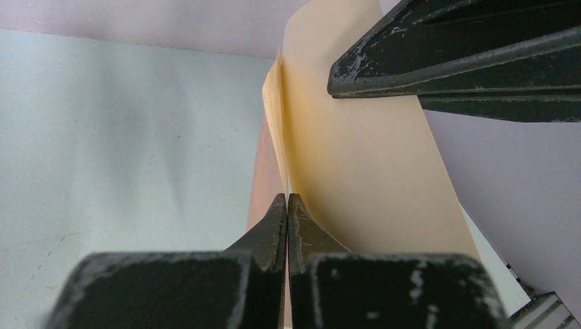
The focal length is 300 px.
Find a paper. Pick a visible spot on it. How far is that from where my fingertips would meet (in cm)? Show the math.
Where the fingertips would meet: pixel (289, 202), depth ≈ 14.9 cm
Paper: pixel (357, 153), depth ≈ 11.3 cm
Ahead = object depth − fingertip depth = 11.3 − 14.9 = -3.6 cm
Right of the fingertips ≈ 2.7 cm
Down from the fingertips ≈ -2.3 cm
Total distance = √(ahead² + right² + down²) = √((-3.6)² + 2.7² + (-2.3)²) = 5.1 cm
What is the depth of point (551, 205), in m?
0.60
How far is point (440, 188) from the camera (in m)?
0.10
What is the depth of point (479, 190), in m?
0.72
